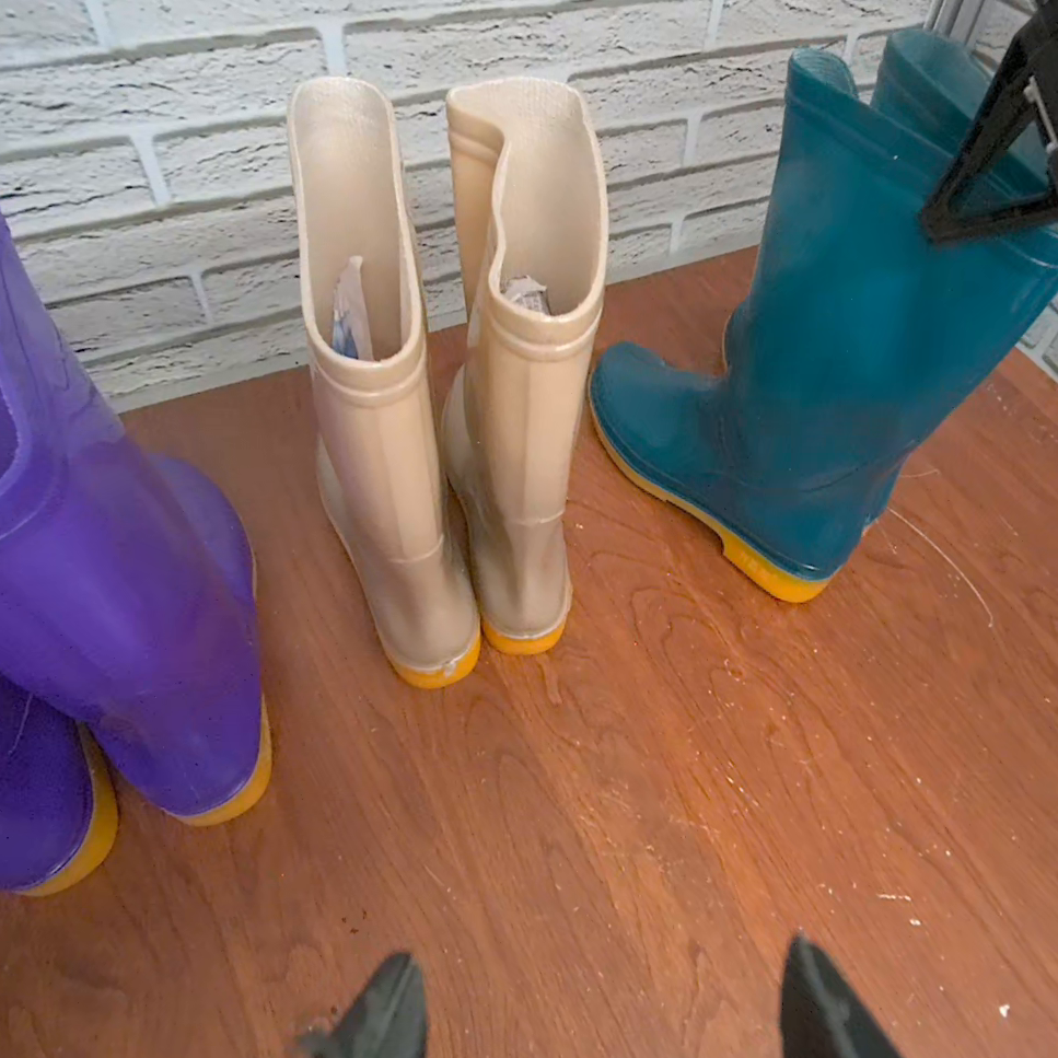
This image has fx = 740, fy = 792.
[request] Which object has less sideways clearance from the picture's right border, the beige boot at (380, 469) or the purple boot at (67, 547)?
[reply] the beige boot
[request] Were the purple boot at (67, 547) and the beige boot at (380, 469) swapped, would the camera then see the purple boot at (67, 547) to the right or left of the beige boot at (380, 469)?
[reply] right
